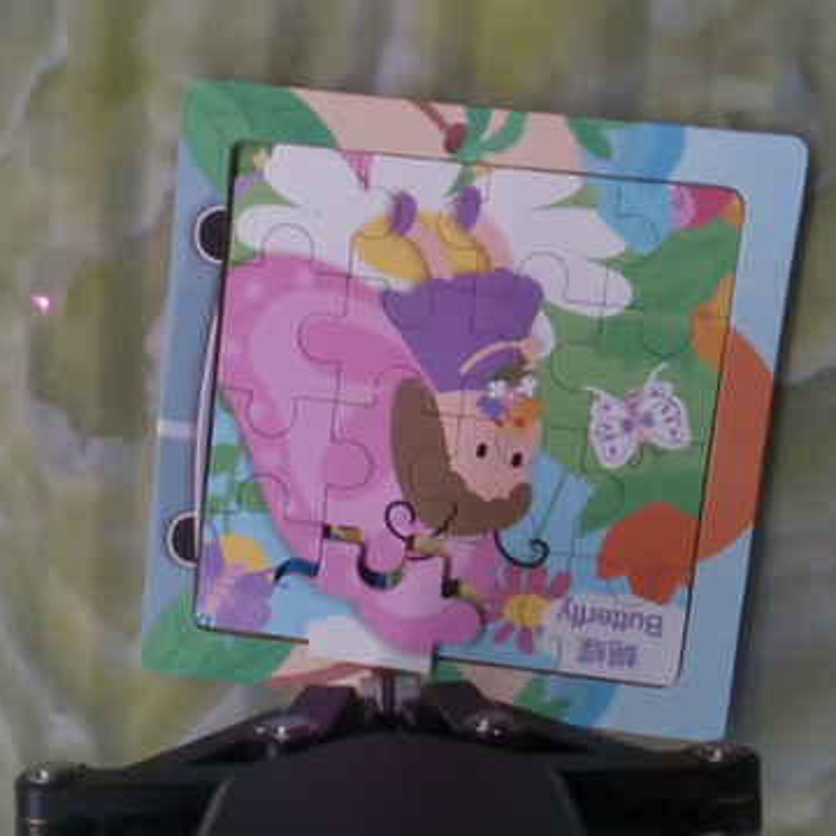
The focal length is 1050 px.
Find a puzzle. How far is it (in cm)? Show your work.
Position in the image: (472, 426)
Opposite edges: (449, 659), (497, 116)
Size in the image = √((497 − 449)² + (659 − 116)²) = 545 px
Physical size ≈ 13.4 cm
Distance = focal length × physical size / size in the image = 1050 × 13.4 / 545 = 25.8 cm
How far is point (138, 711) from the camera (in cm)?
27.5
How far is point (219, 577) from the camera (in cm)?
26.5
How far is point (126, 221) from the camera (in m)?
0.26
